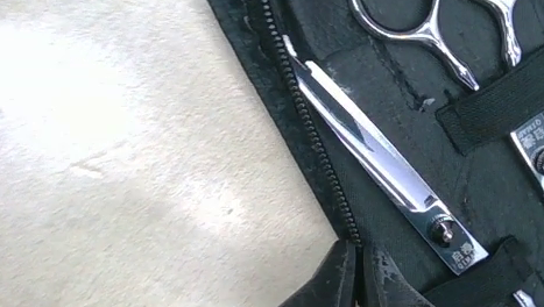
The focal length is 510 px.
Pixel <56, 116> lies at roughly 154 millimetres from the camera.
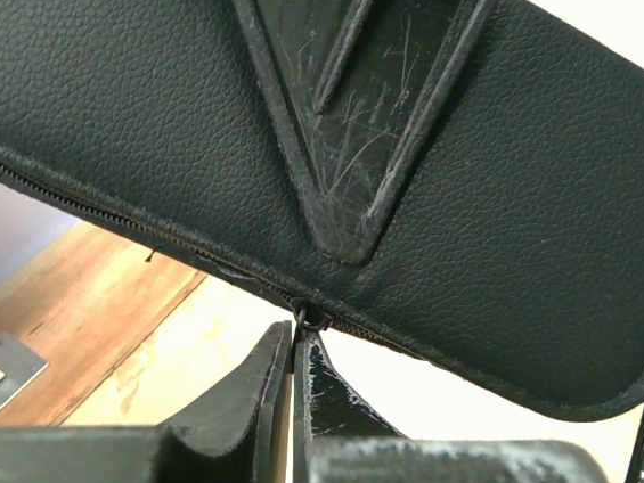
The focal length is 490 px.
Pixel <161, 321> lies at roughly 502 millimetres from the camera.
